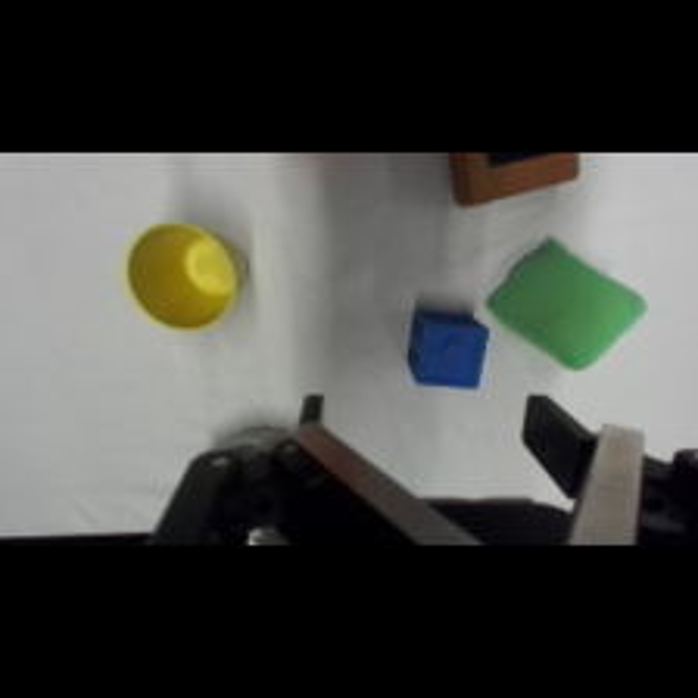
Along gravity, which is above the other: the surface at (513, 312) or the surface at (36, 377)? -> surface at (513, 312)
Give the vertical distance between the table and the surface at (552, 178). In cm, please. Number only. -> 3.7
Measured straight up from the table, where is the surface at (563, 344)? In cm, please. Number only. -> 4.9
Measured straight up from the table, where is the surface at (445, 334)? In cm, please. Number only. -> 5.0
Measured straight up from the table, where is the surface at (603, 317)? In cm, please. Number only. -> 5.6
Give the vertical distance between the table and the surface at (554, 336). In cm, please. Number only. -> 4.3
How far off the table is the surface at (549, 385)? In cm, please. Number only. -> 0.0
